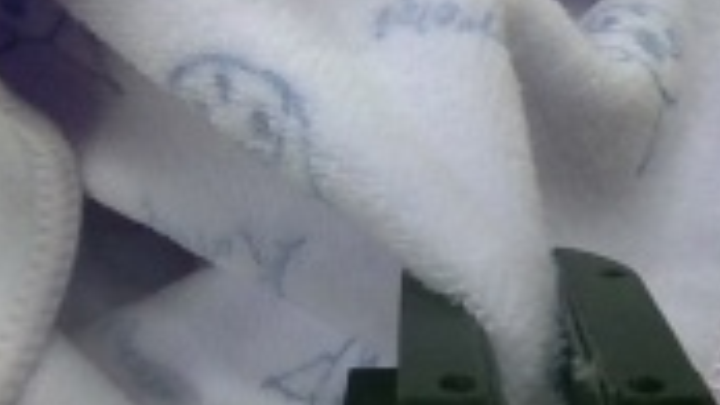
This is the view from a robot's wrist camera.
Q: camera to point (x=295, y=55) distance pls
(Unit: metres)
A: Estimated at 0.104m.
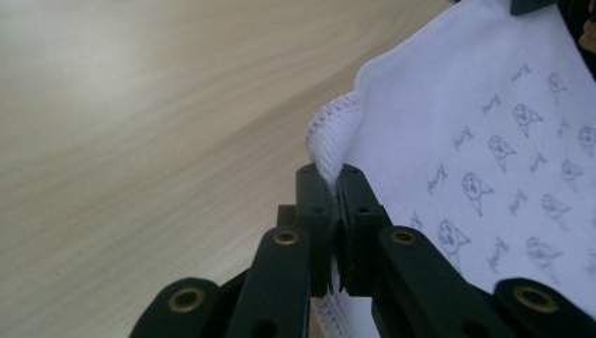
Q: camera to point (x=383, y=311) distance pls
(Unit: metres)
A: Estimated at 0.069m.
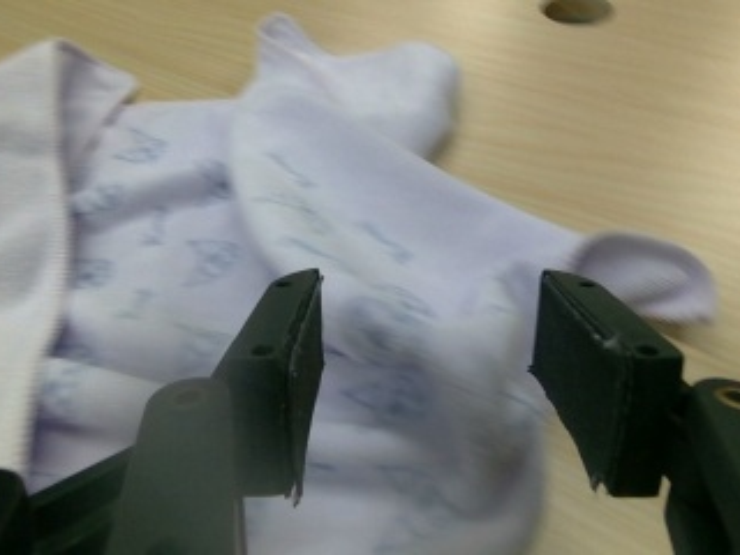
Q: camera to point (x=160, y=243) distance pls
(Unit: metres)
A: Estimated at 0.240m.
